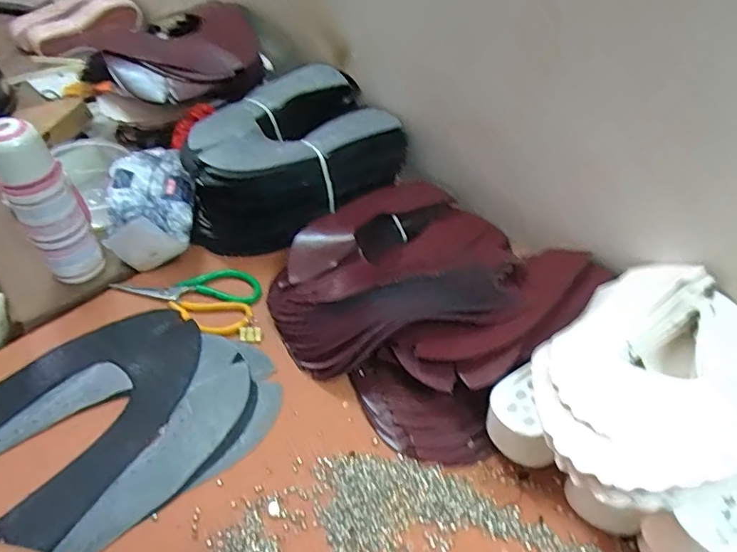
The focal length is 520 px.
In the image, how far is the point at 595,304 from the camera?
1.881 feet

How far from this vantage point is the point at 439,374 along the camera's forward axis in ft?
1.78

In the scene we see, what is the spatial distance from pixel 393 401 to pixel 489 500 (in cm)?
13.6

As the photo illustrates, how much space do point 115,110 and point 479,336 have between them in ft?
2.10

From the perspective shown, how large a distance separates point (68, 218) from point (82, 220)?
0.03 metres

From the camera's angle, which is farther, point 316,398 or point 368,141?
point 368,141

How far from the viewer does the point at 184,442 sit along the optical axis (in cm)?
53.9

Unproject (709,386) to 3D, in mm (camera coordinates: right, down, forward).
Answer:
(295, 96, 458)

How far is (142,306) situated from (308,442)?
28.4 centimetres

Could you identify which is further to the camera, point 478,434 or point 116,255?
point 116,255

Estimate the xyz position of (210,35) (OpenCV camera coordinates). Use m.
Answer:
(-0.251, -0.383, 0.823)

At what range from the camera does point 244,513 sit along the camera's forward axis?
0.50m

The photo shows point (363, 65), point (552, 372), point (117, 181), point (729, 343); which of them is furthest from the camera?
point (363, 65)

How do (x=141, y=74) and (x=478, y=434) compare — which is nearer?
(x=478, y=434)

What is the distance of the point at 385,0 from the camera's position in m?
0.72

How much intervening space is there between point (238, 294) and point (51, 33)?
81.8cm

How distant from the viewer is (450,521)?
493mm

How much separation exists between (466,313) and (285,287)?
222mm

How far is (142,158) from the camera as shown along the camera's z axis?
716 mm

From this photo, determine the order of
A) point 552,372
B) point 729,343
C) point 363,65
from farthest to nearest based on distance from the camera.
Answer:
point 363,65 > point 729,343 > point 552,372

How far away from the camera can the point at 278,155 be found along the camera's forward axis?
26.24 inches

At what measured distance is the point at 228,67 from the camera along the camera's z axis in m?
0.74

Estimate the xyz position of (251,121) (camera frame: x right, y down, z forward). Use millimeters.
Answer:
(-160, -212, 711)
